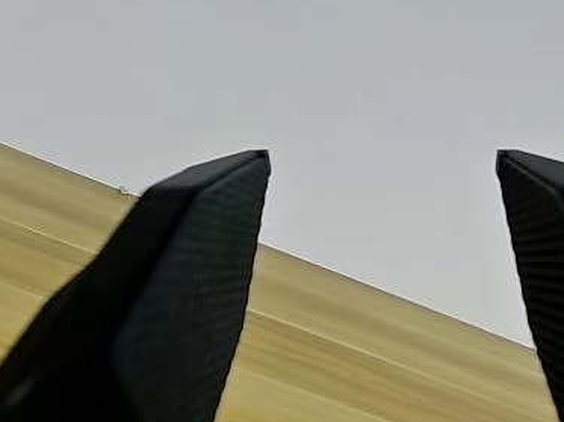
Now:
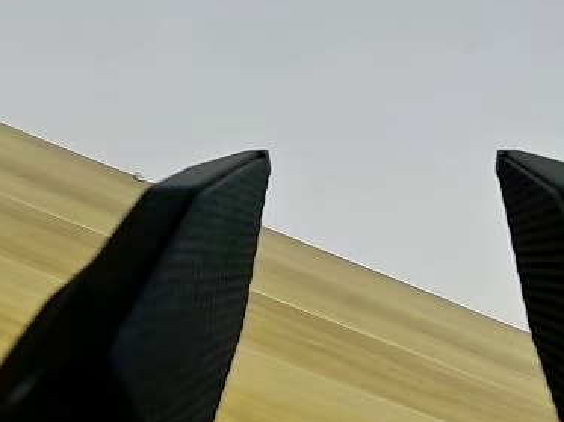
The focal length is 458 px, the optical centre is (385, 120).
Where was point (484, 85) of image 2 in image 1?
[468, 97]
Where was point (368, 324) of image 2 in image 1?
[353, 337]
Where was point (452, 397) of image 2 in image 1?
[435, 408]
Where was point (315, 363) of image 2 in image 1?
[298, 378]
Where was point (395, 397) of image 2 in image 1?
[377, 410]
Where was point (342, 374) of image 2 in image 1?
[325, 388]
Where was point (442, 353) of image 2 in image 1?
[427, 364]
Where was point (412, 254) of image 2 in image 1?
[398, 265]
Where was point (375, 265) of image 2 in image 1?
[362, 276]
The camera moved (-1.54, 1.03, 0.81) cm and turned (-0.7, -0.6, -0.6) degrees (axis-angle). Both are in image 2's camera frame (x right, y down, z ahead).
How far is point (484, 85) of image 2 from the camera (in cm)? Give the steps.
In image 1: (468, 97)
Lens distortion: small
Without the rotation = (468, 97) rotated by (0.7, 0.6, 0.6) degrees = (473, 92)
Shift in x = 473 - 484 = -11 px
Pixels from centre = 473 - 385 = 88 px
Depth = (focal length × move right - pixels from centre × move ahead) / shift = (458 × (-1.54) - 88 × 0.81) / (-11) = (-705.32 - 71.28) / (-11) = -776.6 / (-11) = 70.6 cm
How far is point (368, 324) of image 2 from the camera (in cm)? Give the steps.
In image 1: (353, 337)
Lens distortion: small
Without the rotation = (353, 337) rotated by (0.7, 0.6, 0.6) degrees = (356, 330)
Shift in x = 356 - 368 = -12 px
Pixels from centre = 356 - 385 = -29 px
Depth = (focal length × move right - pixels from centre × move ahead) / shift = (458 × (-1.54) - (-29) × 0.81) / (-12) = (-705.32 - (-23.49)) / (-12) = -681.83 / (-12) = 56.8 cm
